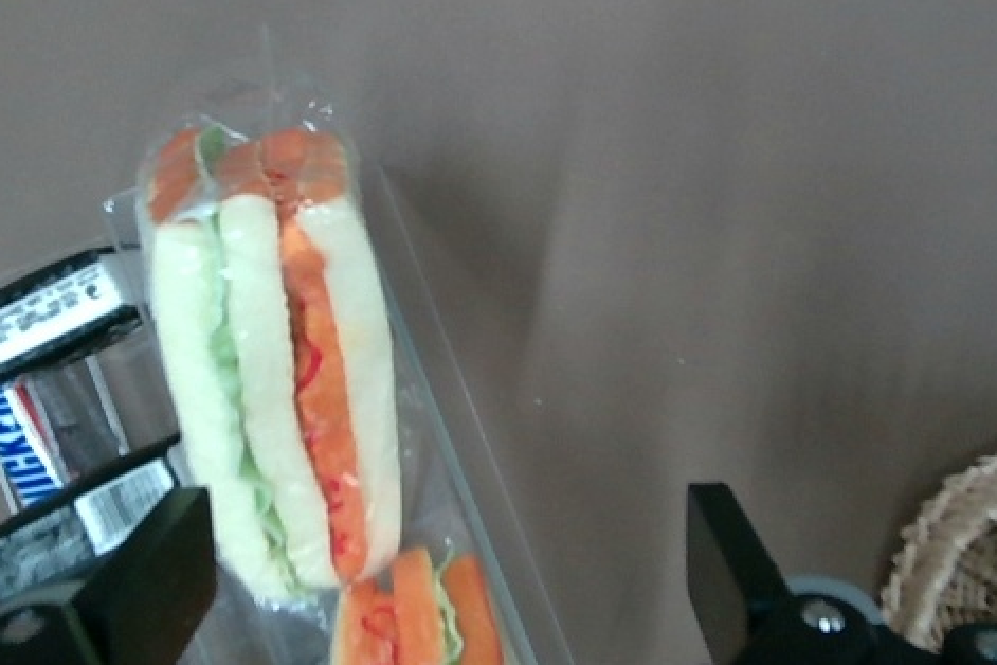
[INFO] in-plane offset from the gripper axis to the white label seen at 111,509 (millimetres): left 124, down 60
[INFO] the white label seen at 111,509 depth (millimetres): 270
